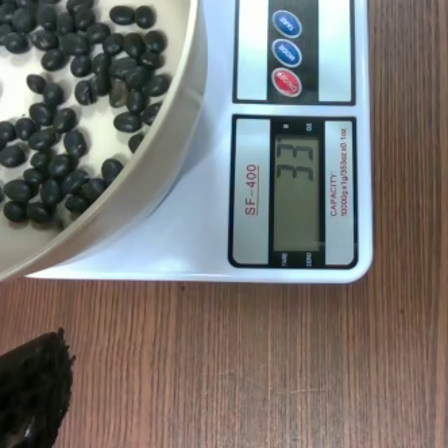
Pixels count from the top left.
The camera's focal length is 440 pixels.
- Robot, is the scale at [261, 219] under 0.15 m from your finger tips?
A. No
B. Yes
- B
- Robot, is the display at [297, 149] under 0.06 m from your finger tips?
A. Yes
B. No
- B
